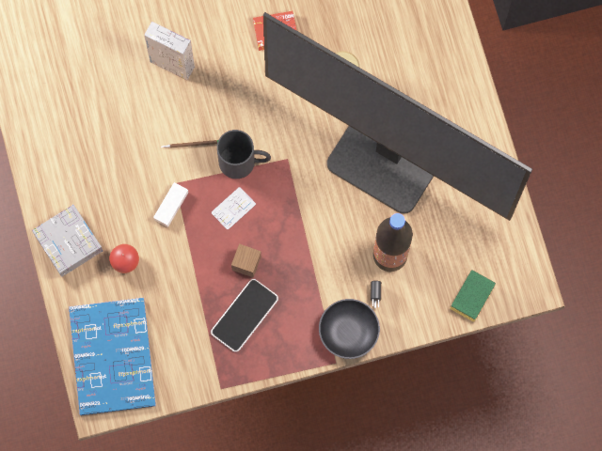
The direct distance between the surface at (32, 324) and the phone at (245, 315) works out to 1.00 m.
The box at (67, 241) lies at a distance from the bottle at (392, 243) of about 0.72 m.
The box at (67, 241) sits 4.30 m from the camera.
Given the surface at (543, 368) and the plug at (375, 292), the farther one from the lens is the surface at (543, 368).
In this image, the depth of the phone at (245, 315) is roughly 4.29 m.
From where the picture was taken, the bottle at (392, 243) is about 4.13 m away.
